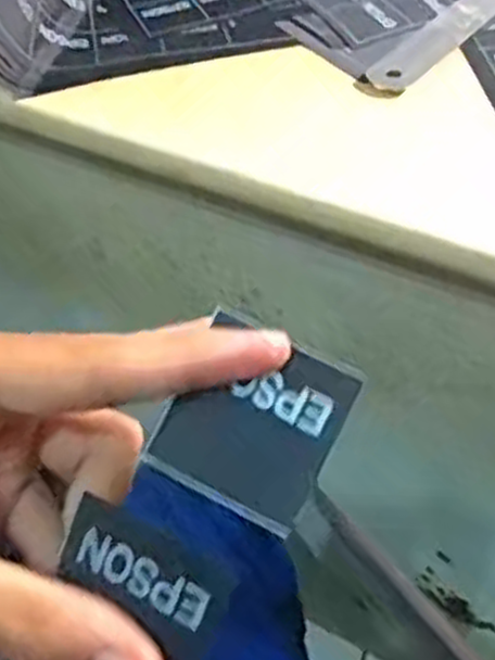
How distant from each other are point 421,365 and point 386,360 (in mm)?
25

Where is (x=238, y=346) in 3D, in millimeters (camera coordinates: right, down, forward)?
(-2, 4, 199)

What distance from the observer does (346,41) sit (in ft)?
1.660

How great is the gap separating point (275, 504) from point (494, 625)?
1.803 ft

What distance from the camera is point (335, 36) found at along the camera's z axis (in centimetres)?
51.1

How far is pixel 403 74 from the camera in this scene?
47.1 centimetres

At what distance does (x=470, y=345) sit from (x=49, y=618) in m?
0.317

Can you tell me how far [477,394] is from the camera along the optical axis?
0.484 meters

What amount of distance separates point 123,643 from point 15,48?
1.259 feet

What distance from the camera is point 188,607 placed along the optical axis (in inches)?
7.49

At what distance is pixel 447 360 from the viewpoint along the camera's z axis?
18.83 inches

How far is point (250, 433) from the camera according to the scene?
205mm

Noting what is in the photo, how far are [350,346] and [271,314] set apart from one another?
0.053 meters

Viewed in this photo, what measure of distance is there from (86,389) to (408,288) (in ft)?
0.939

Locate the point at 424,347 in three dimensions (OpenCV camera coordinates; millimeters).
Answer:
(103, 10, 484)

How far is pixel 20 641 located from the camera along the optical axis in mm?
191

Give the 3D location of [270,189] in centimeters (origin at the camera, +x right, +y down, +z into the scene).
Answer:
(1.3, -7.4, 44.2)

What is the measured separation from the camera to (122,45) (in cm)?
51.9
